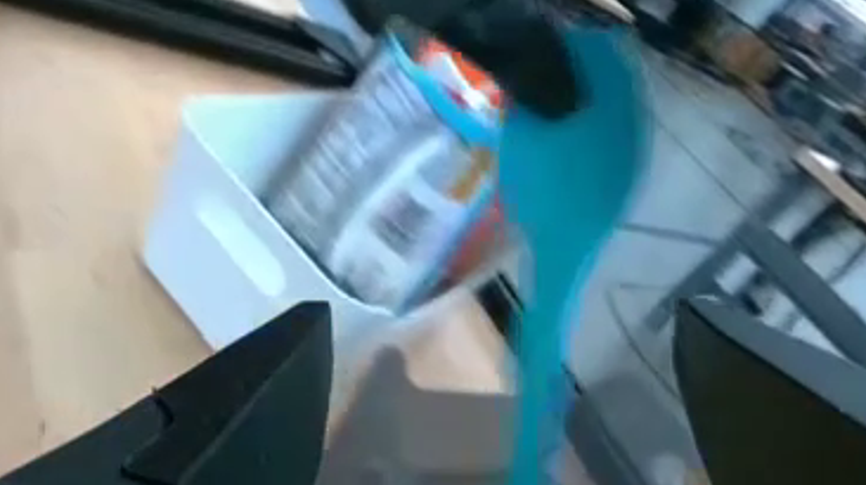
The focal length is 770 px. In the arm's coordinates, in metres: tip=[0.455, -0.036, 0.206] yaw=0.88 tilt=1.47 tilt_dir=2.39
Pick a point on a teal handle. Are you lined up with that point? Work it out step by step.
Teal handle: at (561, 268)
Spot straight below the gripper: below the image
Error right in the image ≈ 0.028 m
Error up in the image ≈ 0.051 m
Image right, in the arm's axes = (cos(yaw), sin(yaw)) = (cos(0.88), sin(0.88)) = (0.637, 0.771)
Image up, in the arm's axes = (-sin(yaw), cos(yaw)) = (-0.771, 0.637)
Move = error right · image right + error up · image up = 0.028 · (0.637, 0.771) + 0.051 · (-0.771, 0.637) = (-0.021, 0.054) m
Goal = tip + move = (0.455, -0.036) + (-0.021, 0.054) = (0.434, 0.018) m
Distance to move = √((-0.021)² + 0.054²) = 0.058 m
Lined up (within 0.02 m)? 0.058 ≥ 0.02, so no
